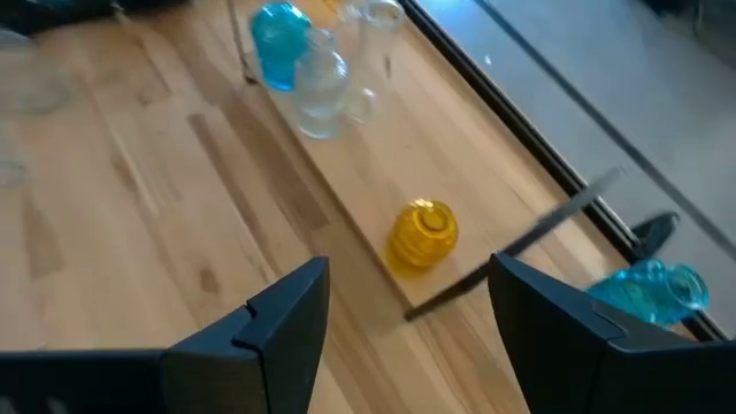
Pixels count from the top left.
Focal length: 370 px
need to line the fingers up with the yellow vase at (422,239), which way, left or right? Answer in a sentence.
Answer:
The side of the gripper that the yellow vase at (422,239) is on is the right.
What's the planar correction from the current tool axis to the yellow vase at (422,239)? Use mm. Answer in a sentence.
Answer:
The sideways and vertical offset from the gripper's axis to the yellow vase at (422,239) is 31 mm right and 89 mm down.
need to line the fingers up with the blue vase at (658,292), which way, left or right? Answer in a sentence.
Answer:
The side of the gripper that the blue vase at (658,292) is on is the right.
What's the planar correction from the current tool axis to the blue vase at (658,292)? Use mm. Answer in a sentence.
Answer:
Aligning the claw with the blue vase at (658,292) in gripper coordinates takes 273 mm right and 156 mm down.
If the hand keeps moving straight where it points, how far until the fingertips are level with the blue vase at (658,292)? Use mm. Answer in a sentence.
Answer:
Only counting the approach direction, the blue vase at (658,292) is forward of the fingertip plane by 221 mm.
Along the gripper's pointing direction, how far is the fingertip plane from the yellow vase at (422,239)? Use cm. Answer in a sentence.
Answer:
Along the gripper's pointing direction, the yellow vase at (422,239) lies ahead of the fingertips by 20.5 cm.
